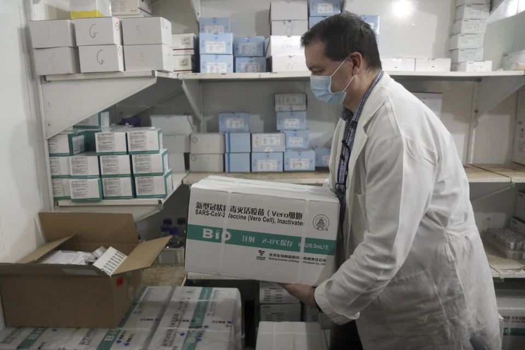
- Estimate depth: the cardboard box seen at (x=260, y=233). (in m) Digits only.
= 1.44
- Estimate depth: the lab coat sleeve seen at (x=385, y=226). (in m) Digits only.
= 1.29
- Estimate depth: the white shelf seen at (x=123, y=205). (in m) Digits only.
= 1.94
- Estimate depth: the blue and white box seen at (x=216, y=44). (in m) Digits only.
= 2.29
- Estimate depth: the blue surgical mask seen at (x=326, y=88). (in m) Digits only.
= 1.52
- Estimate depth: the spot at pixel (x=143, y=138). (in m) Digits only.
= 1.90
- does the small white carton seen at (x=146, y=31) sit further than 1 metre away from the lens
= yes
